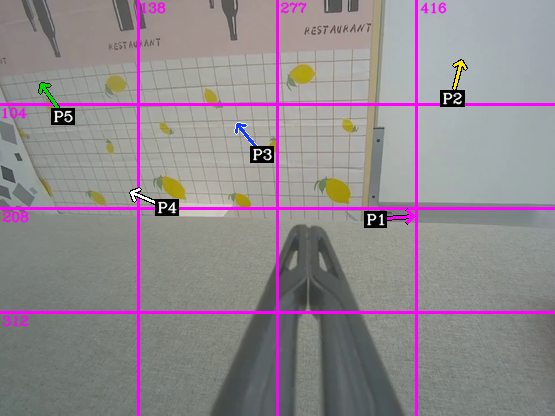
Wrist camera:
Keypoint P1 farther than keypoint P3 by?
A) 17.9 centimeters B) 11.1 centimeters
A
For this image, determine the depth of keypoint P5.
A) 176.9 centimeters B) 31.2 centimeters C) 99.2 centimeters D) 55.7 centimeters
C
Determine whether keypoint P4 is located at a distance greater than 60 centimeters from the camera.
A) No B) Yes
B
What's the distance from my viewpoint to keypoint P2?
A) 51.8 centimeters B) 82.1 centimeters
B
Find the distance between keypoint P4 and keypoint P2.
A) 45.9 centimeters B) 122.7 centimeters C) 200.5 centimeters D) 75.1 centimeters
B
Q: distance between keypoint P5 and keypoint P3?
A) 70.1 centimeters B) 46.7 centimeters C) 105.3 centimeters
A
